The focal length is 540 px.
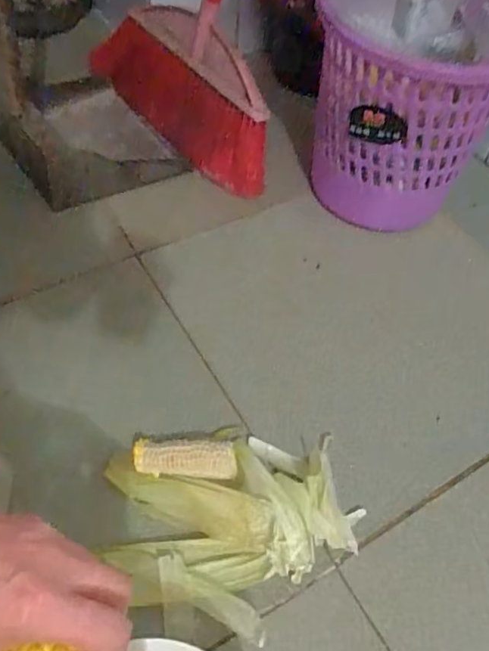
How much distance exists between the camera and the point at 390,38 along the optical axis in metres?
0.501

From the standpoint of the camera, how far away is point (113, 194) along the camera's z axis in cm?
70.2

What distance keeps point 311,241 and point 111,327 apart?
0.884 ft

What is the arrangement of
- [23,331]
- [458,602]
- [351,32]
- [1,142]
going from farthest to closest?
1. [1,142]
2. [23,331]
3. [351,32]
4. [458,602]

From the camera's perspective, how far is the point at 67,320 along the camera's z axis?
1.929 feet

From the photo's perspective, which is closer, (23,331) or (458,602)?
(458,602)

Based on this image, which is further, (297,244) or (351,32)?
(297,244)

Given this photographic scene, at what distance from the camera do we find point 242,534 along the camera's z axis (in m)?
0.445

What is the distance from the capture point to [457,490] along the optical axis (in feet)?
1.653

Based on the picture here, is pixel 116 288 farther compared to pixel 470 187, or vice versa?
pixel 470 187

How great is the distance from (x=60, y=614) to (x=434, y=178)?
1.888ft

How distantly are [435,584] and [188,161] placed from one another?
0.585 metres

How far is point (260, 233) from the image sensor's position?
691 mm

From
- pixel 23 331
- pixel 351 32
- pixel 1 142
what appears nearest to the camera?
pixel 351 32

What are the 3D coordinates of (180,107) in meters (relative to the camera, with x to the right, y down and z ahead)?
(-0.091, -0.311, 0.777)

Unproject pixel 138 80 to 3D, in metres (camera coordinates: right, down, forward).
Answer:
(-0.150, -0.349, 0.777)

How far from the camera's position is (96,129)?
797 mm

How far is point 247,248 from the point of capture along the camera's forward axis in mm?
676

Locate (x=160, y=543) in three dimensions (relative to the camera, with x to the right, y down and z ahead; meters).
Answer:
(-0.071, 0.185, 0.454)

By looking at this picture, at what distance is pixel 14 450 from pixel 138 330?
17.6 cm

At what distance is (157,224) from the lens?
0.684 meters

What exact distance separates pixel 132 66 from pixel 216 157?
7.32 inches

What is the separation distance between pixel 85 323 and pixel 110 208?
0.593 ft
